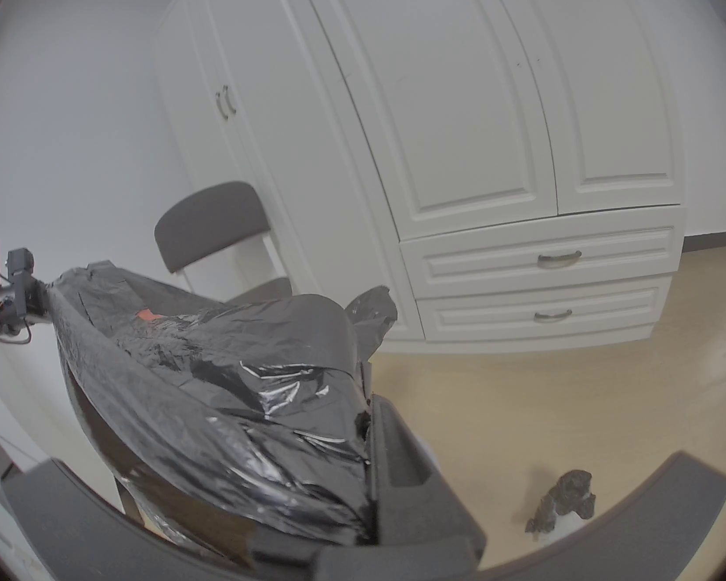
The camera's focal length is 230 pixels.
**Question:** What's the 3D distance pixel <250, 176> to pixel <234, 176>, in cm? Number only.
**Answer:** 8.3

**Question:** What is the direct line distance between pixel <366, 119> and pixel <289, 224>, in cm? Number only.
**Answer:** 40.5

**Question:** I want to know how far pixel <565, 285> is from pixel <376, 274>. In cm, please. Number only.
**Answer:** 53.0

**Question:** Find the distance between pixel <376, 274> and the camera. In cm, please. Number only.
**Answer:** 69.3

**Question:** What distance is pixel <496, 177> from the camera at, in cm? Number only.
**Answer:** 42.5

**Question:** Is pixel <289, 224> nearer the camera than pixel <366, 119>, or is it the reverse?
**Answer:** pixel <366, 119>

